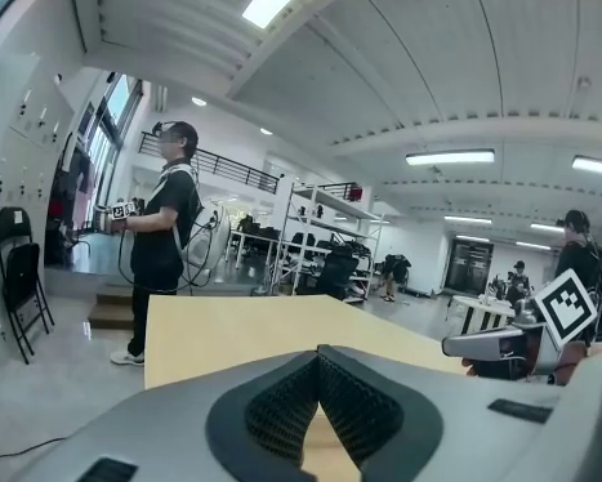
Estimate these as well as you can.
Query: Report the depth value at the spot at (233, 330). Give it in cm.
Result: 58cm
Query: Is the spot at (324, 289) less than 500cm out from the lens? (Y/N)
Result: Y
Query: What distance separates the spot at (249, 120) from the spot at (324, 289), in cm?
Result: 256cm
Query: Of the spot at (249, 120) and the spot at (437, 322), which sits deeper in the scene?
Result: The spot at (437, 322)
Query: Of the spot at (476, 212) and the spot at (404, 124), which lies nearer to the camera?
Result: The spot at (404, 124)
